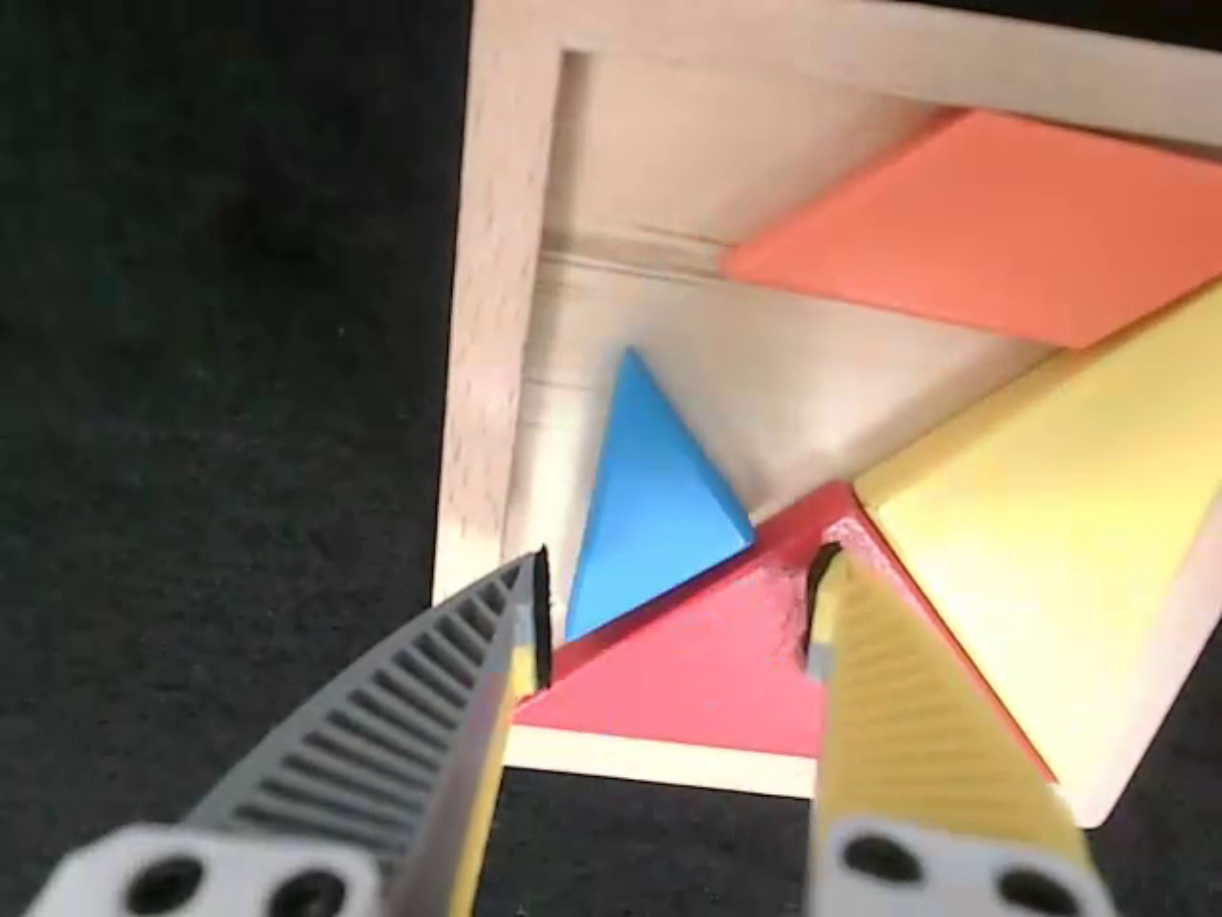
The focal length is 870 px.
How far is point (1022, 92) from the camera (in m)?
0.101
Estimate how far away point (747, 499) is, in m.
0.131
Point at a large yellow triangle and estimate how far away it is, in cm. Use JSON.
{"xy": [1053, 553], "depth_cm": 12.5}
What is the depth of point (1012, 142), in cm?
10.2
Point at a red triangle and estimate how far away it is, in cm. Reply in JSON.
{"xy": [707, 669], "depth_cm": 13.6}
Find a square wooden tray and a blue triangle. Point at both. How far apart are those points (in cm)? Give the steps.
Square wooden tray: at (501, 287), depth ≈ 11.5 cm
Blue triangle: at (652, 497), depth ≈ 12.4 cm
Difference across the image ≈ 3.5 cm
Depth difference = 12.4 - 11.5 = 0.9 cm
Total distance = √(difference across the image² + depth difference²) = √(3.5² + 0.9²) = 3.6 cm
